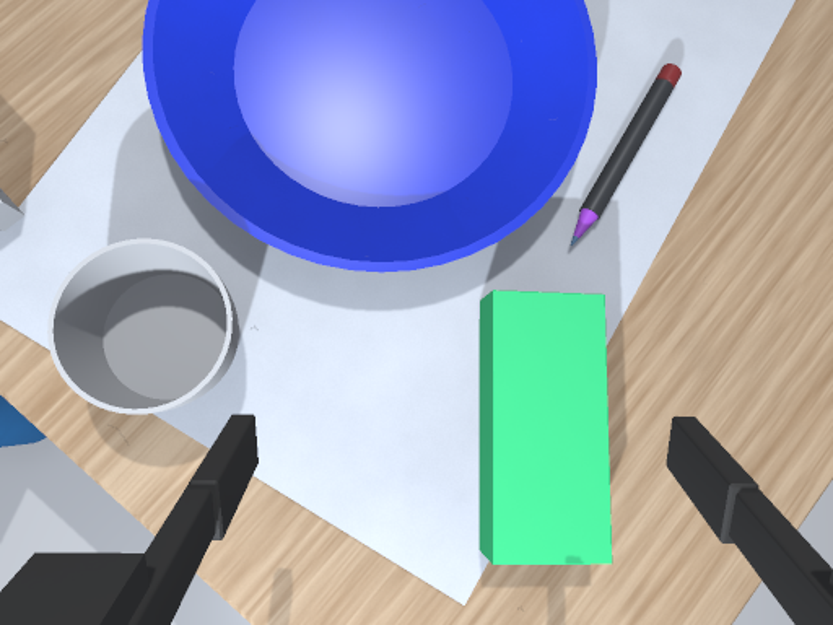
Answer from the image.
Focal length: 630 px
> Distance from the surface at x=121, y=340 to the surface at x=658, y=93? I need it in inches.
9
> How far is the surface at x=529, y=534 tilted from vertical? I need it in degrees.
90
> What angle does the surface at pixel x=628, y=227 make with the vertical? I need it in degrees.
90
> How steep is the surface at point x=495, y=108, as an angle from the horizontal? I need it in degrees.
0
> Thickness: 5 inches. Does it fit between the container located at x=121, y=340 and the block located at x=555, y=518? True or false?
False.
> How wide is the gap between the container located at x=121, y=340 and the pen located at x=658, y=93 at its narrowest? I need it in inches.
5
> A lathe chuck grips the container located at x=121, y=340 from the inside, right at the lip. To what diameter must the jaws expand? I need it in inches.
2
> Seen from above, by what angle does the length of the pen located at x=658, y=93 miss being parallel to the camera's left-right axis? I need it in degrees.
59
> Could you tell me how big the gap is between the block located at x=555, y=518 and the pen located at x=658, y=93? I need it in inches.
1
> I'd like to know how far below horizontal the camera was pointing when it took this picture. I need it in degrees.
79
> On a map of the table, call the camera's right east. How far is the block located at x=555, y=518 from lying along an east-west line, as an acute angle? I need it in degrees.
89
